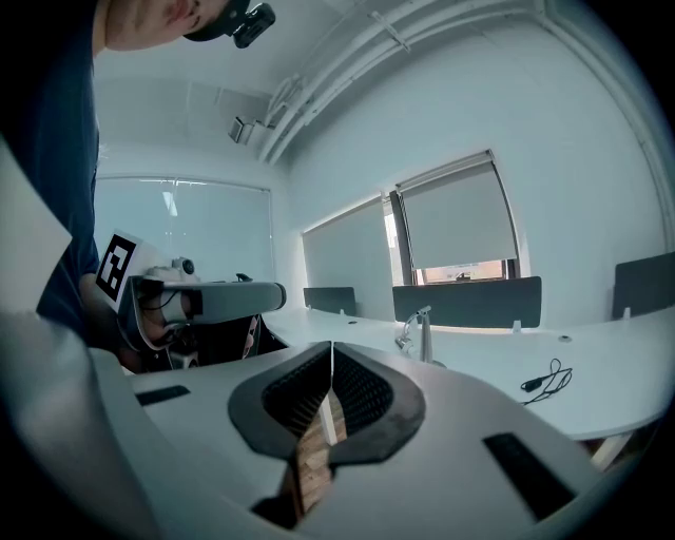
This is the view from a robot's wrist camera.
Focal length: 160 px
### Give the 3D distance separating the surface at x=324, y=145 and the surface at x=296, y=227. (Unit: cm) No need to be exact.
Somewhere around 103 centimeters.

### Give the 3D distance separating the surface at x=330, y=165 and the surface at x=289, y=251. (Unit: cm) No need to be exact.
Somewhere around 115 centimeters.

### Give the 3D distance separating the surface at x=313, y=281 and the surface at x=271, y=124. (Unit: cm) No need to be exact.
Somewhere around 205 centimeters.

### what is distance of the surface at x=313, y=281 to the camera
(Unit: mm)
Its depth is about 1961 millimeters.

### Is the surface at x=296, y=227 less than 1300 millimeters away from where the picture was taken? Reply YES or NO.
NO

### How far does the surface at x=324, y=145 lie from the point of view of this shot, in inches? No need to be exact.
Somewhere near 60 inches.

